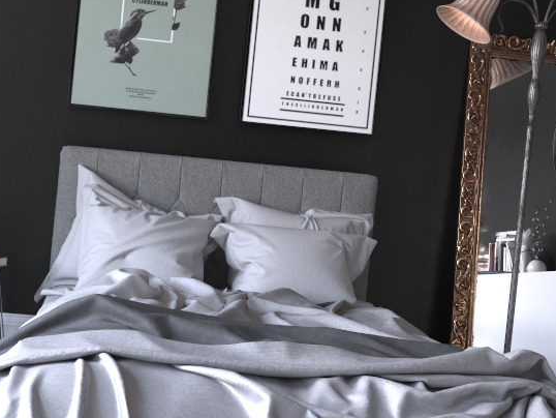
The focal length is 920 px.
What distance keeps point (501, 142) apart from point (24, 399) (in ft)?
11.9

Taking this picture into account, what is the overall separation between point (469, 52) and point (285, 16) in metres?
1.12

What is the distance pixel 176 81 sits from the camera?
511cm

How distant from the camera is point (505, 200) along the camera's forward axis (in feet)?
17.9

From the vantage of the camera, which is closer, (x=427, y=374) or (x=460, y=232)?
(x=427, y=374)

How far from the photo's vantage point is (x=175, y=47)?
5098 millimetres

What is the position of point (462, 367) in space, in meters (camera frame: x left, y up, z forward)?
(-0.60, -0.52, 3.07)

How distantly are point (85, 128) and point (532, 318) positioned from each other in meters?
2.80

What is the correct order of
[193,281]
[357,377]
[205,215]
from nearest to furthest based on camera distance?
1. [357,377]
2. [193,281]
3. [205,215]

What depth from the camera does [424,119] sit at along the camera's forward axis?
17.8 ft

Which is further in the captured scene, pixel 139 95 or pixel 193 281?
pixel 139 95

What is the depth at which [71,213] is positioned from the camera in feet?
16.2

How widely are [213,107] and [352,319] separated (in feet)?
5.57

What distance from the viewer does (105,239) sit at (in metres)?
4.48

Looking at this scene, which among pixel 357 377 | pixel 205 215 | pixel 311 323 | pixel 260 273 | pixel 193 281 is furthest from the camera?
pixel 205 215

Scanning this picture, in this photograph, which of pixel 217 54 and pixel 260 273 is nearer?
pixel 260 273

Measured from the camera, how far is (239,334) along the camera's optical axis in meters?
3.13

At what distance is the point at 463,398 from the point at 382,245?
260 cm

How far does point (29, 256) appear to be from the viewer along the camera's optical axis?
16.7 ft

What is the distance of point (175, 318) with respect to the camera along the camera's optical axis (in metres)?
3.13

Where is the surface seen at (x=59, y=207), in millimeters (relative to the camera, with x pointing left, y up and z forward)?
(1197, 7, 4960)

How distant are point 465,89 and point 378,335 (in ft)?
8.16

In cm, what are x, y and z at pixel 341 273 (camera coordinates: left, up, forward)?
(-32, -32, 466)
